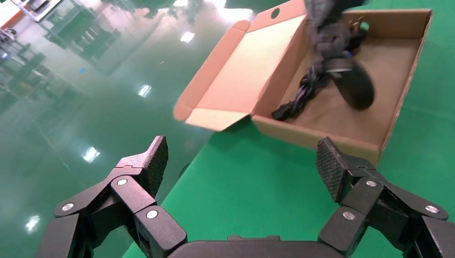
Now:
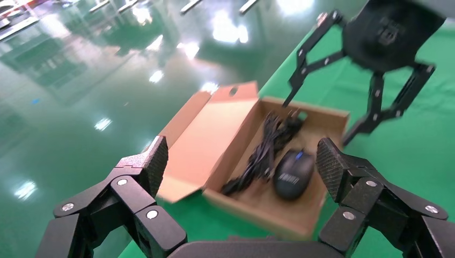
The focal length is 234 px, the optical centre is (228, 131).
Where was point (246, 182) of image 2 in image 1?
[299, 107]
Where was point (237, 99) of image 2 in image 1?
[281, 19]
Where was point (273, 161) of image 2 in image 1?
[331, 80]
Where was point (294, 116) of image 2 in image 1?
[356, 27]
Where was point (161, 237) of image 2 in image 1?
on the gripper
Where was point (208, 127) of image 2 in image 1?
[250, 56]
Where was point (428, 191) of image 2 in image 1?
out of view
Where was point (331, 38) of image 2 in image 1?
out of view
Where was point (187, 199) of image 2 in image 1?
[234, 131]
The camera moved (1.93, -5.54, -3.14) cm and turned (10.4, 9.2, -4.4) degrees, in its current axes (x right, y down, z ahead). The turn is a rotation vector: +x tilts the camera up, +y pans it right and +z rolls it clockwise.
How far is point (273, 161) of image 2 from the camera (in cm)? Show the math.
Match in image 1: (331, 80)
Lens distortion: small
Without the rotation = (331, 80) rotated by (-10.4, -9.2, 4.4) degrees = (289, 131)
Shift in y = 131 - 161 = -30 px
Pixels from centre = 131 - 131 = 0 px
Depth = (focal length × move down - pixels from centre × move ahead) / shift = (234 × (-5.54) - 0 × (-3.14)) / (-30) = (-1296.36 - 0) / (-30) = -1296.36 / (-30) = 43.2 cm
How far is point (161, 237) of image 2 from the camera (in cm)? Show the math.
Match in image 1: it moves with the camera, so can't triangulate
Depth by eye ≈ 7.8 cm
